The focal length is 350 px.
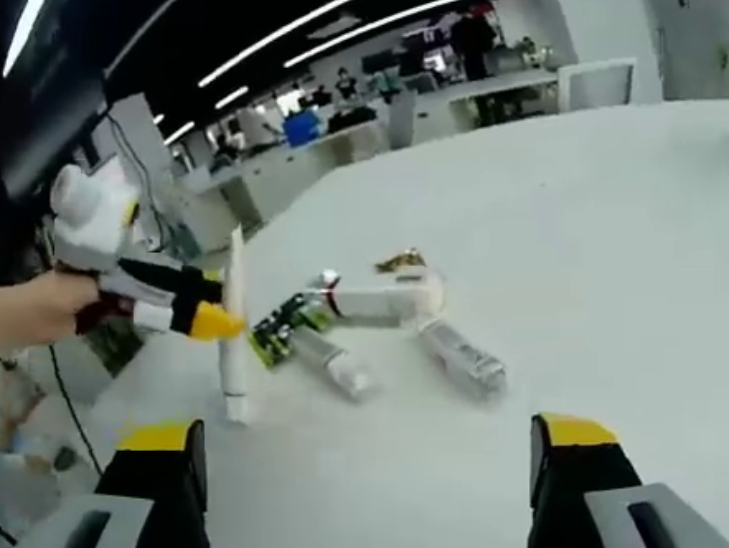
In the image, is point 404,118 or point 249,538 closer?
point 249,538

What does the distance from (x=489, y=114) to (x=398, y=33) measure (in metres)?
2.677

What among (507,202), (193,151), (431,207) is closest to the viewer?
(507,202)

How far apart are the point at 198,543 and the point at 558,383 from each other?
257 mm

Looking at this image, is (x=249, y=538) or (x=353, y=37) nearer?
(x=249, y=538)

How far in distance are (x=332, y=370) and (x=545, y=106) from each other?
3425 millimetres

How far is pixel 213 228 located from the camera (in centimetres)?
373.2

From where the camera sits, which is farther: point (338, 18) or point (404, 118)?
point (338, 18)

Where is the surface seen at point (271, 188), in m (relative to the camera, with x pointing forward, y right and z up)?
(2.945, -0.820, 0.746)

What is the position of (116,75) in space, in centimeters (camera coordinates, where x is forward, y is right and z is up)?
(314.8, -324.4, 257.9)

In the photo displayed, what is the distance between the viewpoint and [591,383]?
0.215 metres

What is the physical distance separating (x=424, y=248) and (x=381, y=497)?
1.155ft

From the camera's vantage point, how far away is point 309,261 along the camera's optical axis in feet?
2.022

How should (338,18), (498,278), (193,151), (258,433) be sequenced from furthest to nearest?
(193,151), (338,18), (498,278), (258,433)

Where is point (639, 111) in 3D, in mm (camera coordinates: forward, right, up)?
(674, 770, 452)

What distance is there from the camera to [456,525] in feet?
0.568

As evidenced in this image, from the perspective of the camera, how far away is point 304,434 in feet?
0.944

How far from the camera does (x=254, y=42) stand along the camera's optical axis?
4.209m

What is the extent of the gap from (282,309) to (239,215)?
376.0cm

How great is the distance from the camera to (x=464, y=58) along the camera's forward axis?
3332 mm

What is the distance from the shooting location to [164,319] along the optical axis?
246 mm

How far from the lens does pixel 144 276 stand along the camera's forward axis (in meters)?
0.273

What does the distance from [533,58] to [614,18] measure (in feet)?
5.620
